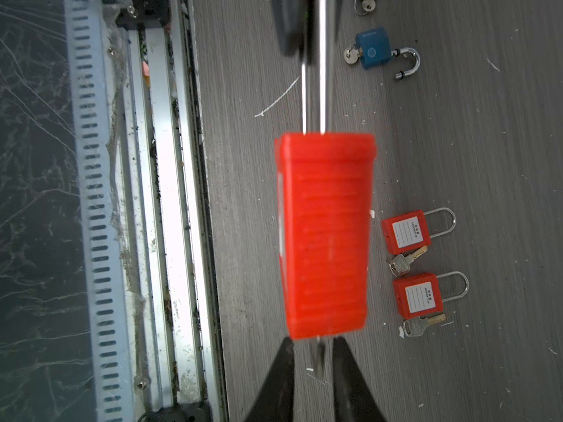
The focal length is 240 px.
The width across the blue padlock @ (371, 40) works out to 4 centimetres.
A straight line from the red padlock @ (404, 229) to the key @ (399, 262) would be 4 centimetres long.
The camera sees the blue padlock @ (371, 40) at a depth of 28 centimetres.
